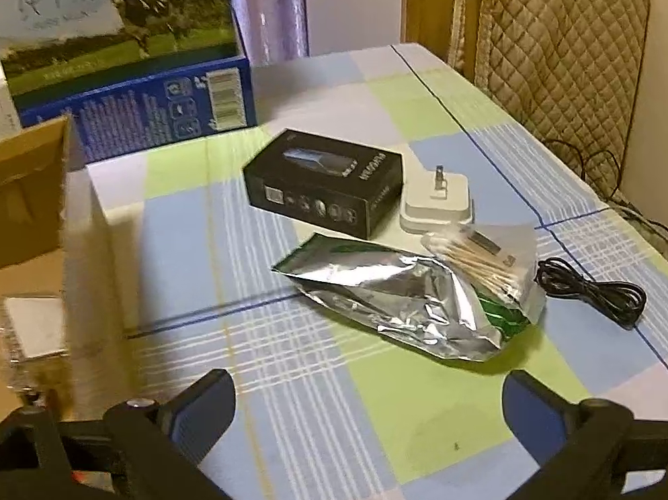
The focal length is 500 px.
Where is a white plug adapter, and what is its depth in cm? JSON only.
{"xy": [438, 207], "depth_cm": 42.4}
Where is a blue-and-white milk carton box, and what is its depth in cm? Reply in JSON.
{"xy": [115, 19], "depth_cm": 43.0}
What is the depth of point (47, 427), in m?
0.077
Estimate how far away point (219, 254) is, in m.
0.420
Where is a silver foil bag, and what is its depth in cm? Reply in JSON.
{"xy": [404, 304], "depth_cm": 34.8}
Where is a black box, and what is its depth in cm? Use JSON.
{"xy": [325, 180], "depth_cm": 42.2}
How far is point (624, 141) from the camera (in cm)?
94.5
